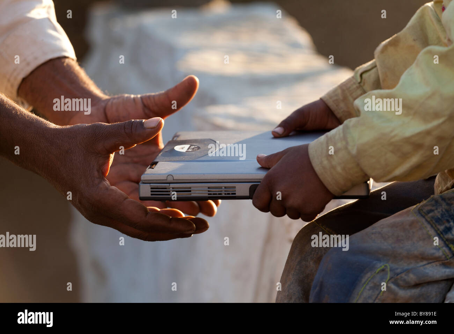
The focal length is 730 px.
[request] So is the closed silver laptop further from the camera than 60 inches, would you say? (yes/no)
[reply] no
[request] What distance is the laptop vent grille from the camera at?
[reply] 31.7 inches
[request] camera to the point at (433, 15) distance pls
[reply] 34.0 inches
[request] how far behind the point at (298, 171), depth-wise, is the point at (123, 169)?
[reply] 10.2 inches
